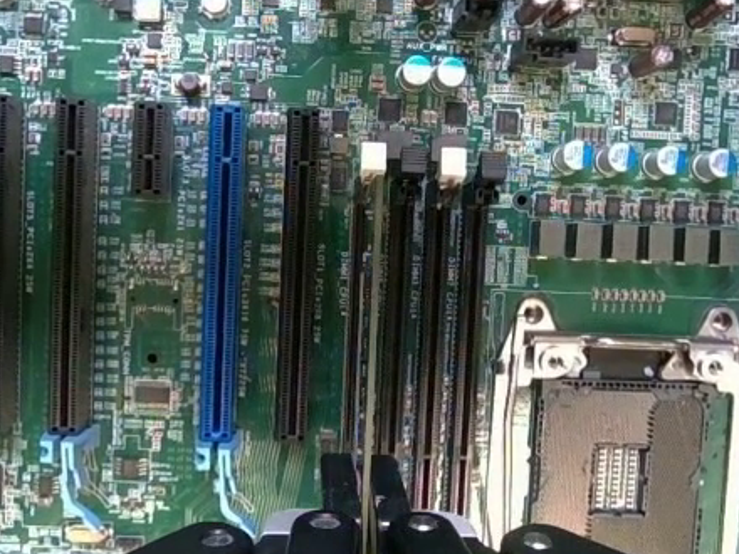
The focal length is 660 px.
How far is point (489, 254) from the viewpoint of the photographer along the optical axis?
192 mm

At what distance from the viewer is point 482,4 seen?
17.4 centimetres

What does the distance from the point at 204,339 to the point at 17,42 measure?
9.7 cm

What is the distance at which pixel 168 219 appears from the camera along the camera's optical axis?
18.1 cm

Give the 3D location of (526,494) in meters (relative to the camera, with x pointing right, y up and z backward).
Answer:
(0.045, -0.063, -0.194)

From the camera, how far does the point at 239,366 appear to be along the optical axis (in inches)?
7.25

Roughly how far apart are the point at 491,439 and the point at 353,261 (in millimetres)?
65

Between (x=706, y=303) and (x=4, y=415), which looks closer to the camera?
(x=4, y=415)

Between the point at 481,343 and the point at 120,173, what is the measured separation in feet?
0.369

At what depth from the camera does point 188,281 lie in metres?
0.182

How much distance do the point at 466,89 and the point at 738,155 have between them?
82 millimetres

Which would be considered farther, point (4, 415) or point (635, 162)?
point (635, 162)

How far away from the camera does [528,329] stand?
7.62 inches

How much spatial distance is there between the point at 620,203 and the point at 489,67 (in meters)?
0.054

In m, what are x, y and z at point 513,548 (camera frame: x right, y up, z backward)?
(0.023, -0.043, -0.106)

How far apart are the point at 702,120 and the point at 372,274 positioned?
0.106 metres

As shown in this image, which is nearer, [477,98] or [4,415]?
[4,415]

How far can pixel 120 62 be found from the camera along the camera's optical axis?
0.582 ft

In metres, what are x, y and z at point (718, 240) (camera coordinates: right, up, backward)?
(0.098, 0.010, -0.195)

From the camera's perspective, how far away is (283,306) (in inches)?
7.14

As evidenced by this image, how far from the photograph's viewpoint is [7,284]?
17.2 centimetres
